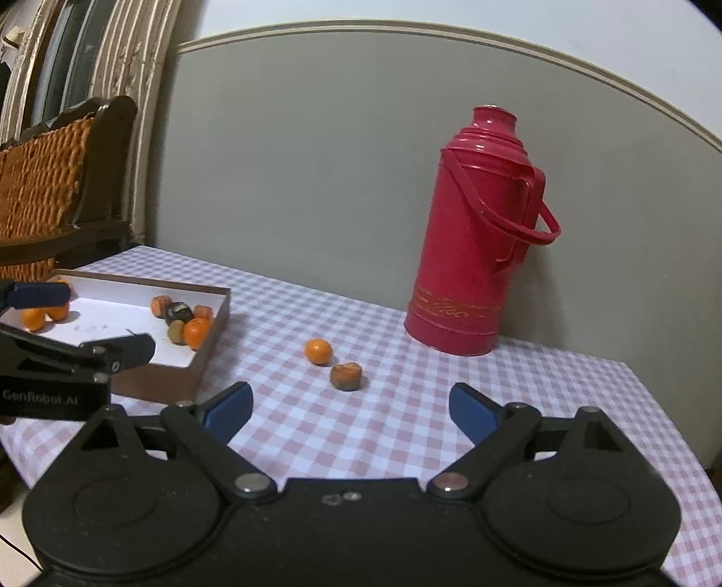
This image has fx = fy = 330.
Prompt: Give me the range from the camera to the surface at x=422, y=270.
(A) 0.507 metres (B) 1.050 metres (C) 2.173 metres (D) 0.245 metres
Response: (A)

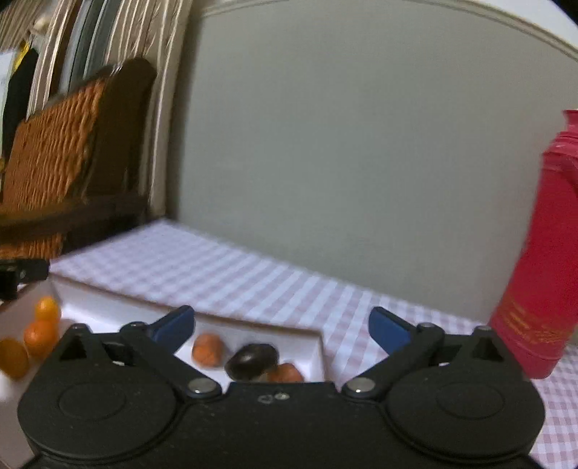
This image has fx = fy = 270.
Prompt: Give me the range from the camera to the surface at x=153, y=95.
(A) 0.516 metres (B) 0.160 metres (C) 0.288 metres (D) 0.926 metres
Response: (A)

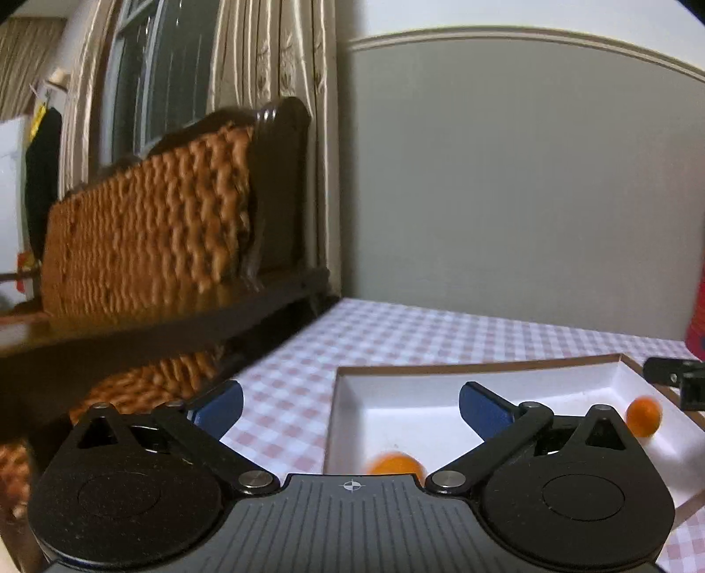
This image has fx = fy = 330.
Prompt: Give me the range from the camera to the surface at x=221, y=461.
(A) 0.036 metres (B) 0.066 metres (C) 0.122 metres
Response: (B)

